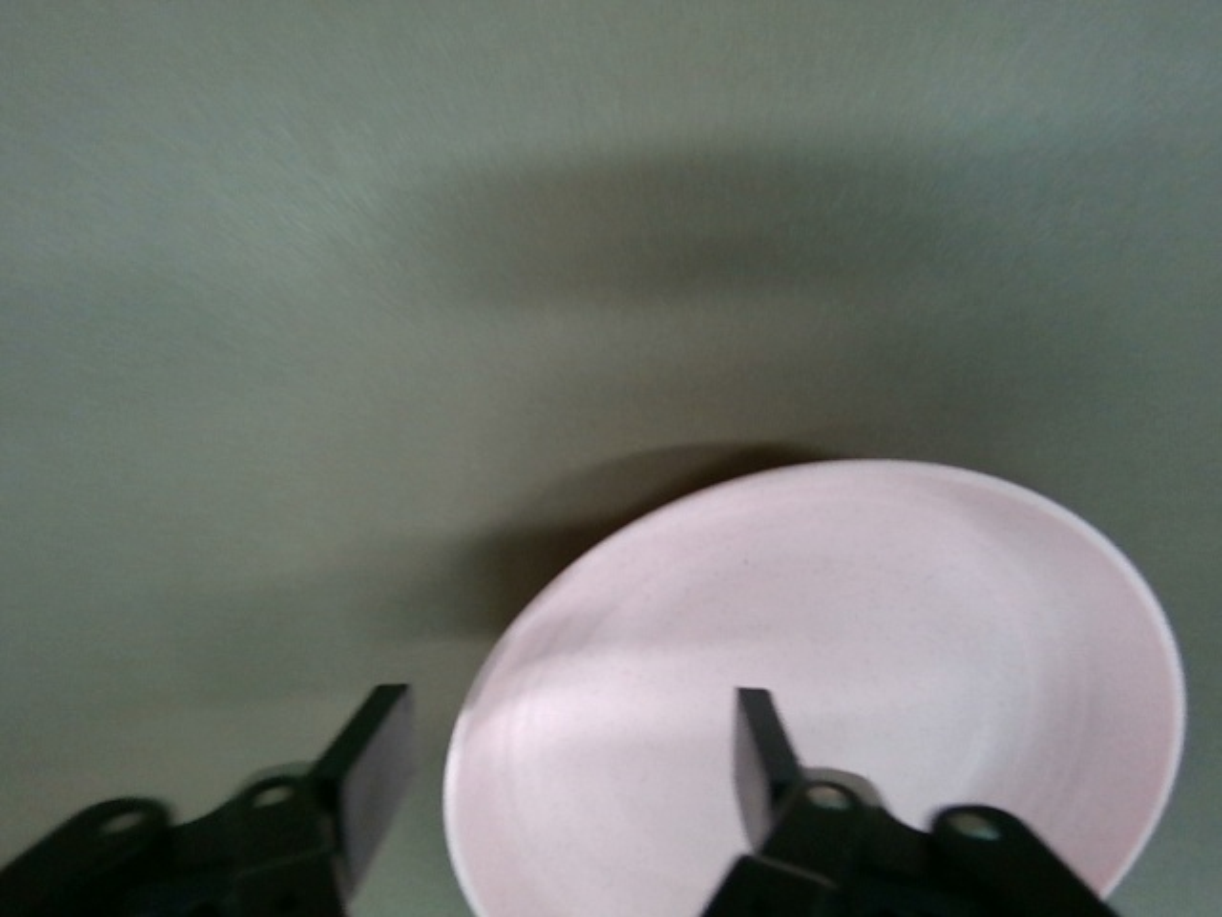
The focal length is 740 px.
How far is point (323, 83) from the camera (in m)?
0.161
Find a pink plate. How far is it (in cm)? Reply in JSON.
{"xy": [951, 640], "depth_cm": 21.3}
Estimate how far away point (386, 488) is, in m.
0.192
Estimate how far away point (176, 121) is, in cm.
16.1
